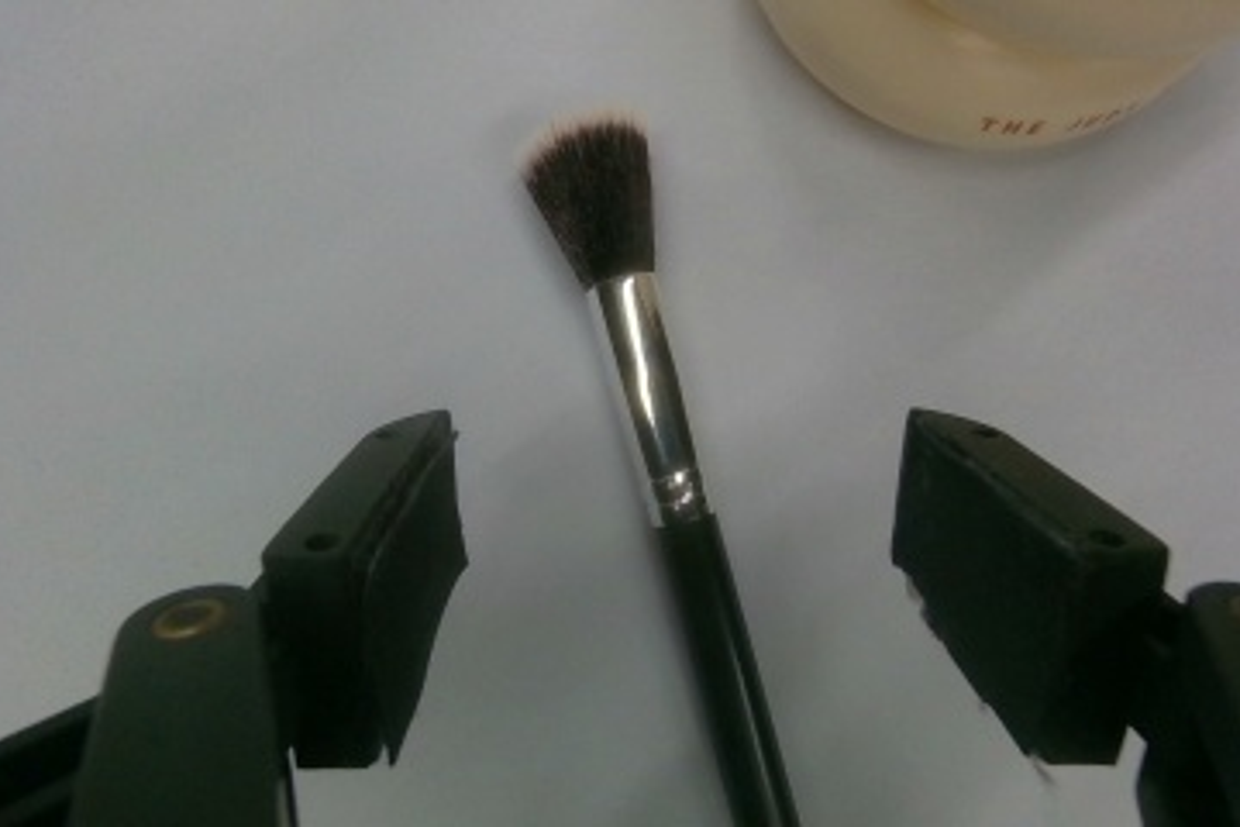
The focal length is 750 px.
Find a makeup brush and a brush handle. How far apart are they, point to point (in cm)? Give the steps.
Makeup brush: pixel (587, 177), depth ≈ 13.4 cm
Brush handle: pixel (731, 687), depth ≈ 13.4 cm
Offset across the image ≈ 9.5 cm
Depth offset = 13.4 − 13.4 = 0.0 cm
Total distance = √(offset across the image² + depth offset²) = √(9.5² + 0.0²) = 9.5 cm
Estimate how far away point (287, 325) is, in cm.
14.0
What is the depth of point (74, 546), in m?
0.134
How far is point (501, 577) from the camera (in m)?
0.140
